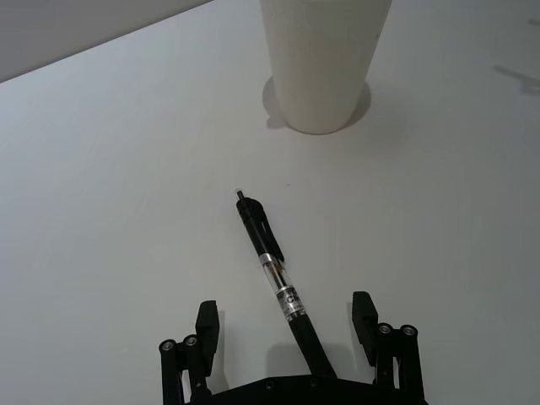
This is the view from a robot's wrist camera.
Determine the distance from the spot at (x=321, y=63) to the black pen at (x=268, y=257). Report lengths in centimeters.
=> 12.4 centimetres.
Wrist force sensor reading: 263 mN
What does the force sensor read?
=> The wrist force sensor reads 263 mN.
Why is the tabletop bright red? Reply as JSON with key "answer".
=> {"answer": "The tabletop isn't red; it is white or pale grey."}
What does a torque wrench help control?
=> It helps control how tightly a bolt or nut is fastened.
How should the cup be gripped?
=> Gently, by its sides, keeping it upright.
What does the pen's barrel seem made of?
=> The pen's barrel seems to be made of plastic.
